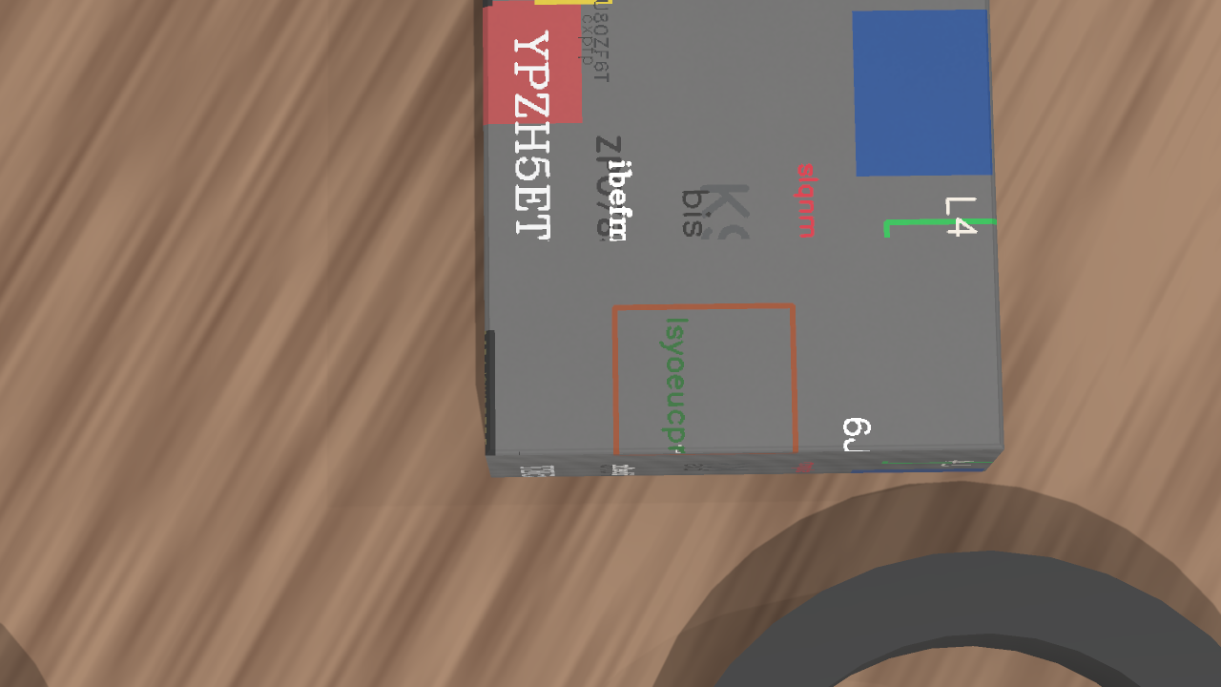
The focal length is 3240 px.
How far from the camera would you say the spot at pixel column 493, row 130 is? Round it. -> Around 0.49 m.
Give me the depth of the spot at pixel column 629, row 458. Round it. -> 0.49 m, roughly.
In this picture, how far from the camera is the spot at pixel column 766, row 412? Round it. -> Looks like 0.48 m.
Tell me the distance from the viewpoint to the spot at pixel column 705, row 179. Round it. -> Maybe 0.49 m.
Can you tell if the spot at pixel column 407, row 245 is more than 0.21 m away from the camera? (Y/N) -> Y
depth of the spot at pixel column 463, row 377
Round it. -> Estimated at 0.51 m.
Tell me the distance from the viewpoint to the spot at pixel column 498, row 193. Round it. -> 0.49 m.
